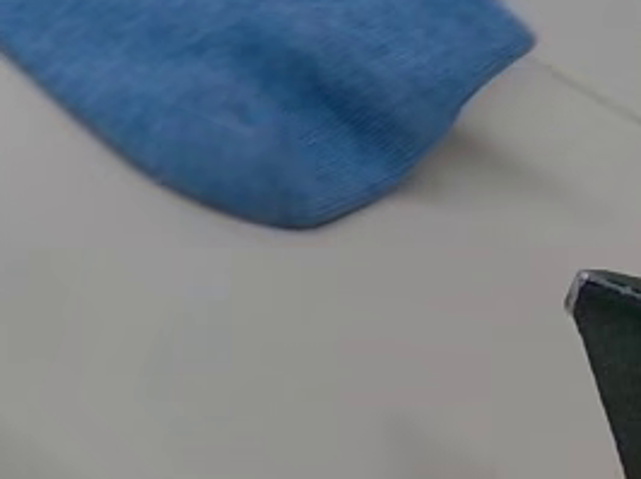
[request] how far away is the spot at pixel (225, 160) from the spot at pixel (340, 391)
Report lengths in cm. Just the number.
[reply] 4.6
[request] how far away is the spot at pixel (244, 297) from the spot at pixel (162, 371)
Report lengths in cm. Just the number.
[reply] 2.2
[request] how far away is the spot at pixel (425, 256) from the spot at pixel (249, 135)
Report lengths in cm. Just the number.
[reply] 3.9
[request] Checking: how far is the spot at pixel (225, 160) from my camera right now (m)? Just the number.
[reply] 0.167
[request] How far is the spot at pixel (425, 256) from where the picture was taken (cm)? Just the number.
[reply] 17.7
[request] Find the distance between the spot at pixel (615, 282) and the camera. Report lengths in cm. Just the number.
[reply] 10.1
